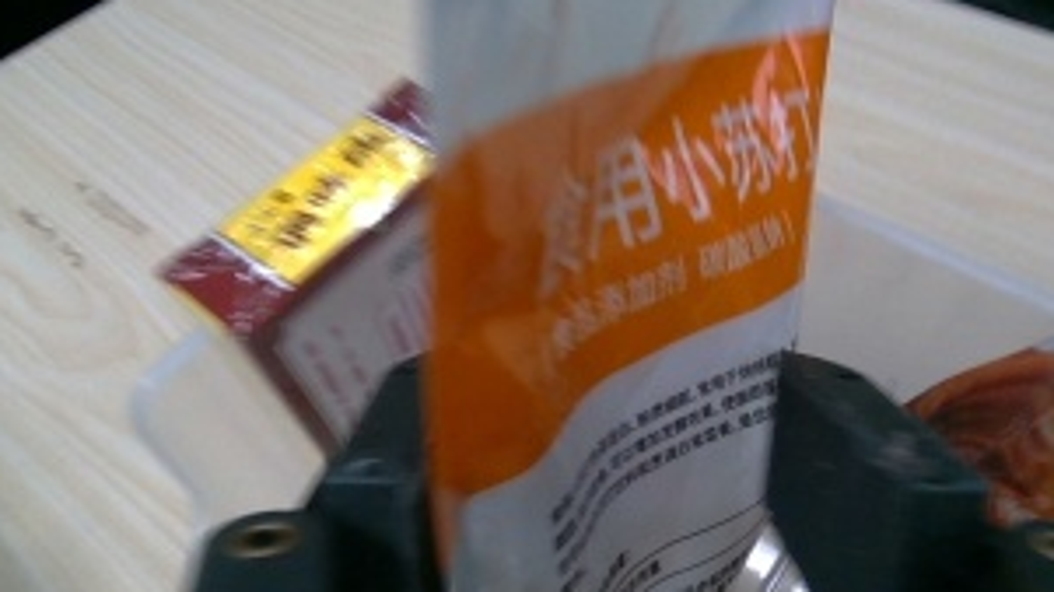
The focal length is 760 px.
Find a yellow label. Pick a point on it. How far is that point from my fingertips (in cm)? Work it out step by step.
Where the fingertips would meet: pixel (601, 409), depth ≈ 11.2 cm
Yellow label: pixel (334, 197), depth ≈ 13.2 cm
Ahead = object depth - fingertip depth = 13.2 - 11.2 = 2.0 cm
Right of the fingertips ≈ -4.5 cm
Down from the fingertips ≈ -3.5 cm
Straight-line distance = sqrt(ahead^2 + right^2 + down^2) = sqrt(2.0^2 + (-4.5)^2 + (-3.5)^2) = 6.0 cm
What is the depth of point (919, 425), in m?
0.08
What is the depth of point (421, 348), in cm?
16.1
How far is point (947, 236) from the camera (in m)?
0.27
